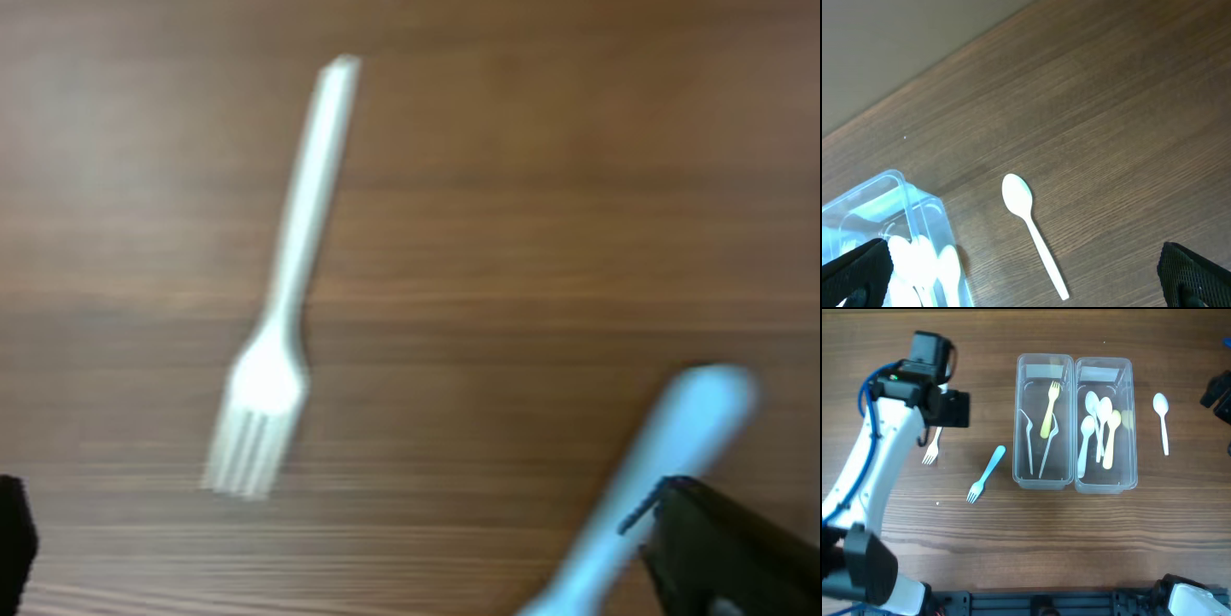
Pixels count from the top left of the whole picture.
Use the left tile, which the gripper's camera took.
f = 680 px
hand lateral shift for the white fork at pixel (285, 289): Left: 2.4 centimetres
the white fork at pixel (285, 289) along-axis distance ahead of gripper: 16.4 centimetres
